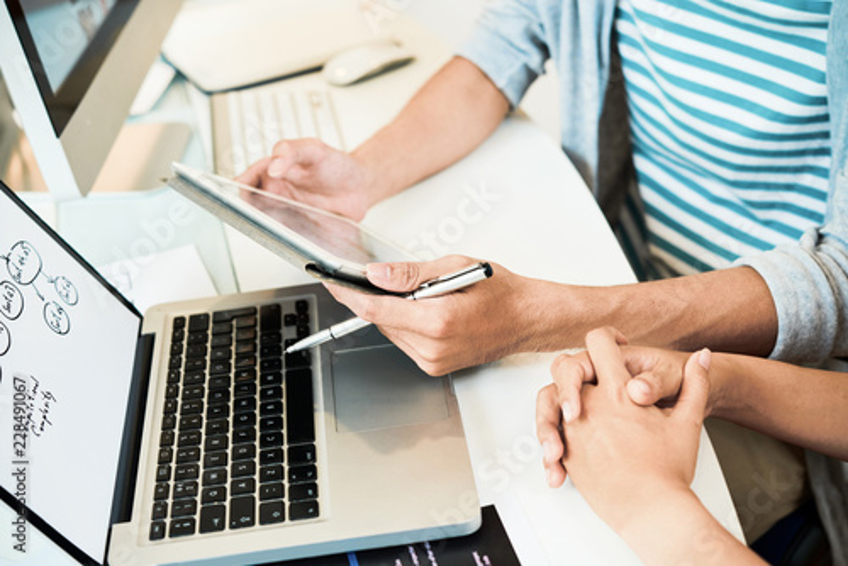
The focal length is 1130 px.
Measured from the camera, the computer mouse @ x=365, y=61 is 134 cm away.
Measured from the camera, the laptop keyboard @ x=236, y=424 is 89 cm away.
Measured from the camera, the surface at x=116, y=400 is 90 cm away.
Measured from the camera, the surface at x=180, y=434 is 89 cm away.
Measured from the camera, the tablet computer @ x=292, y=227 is 91 cm away.
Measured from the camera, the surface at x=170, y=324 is 98 cm away.
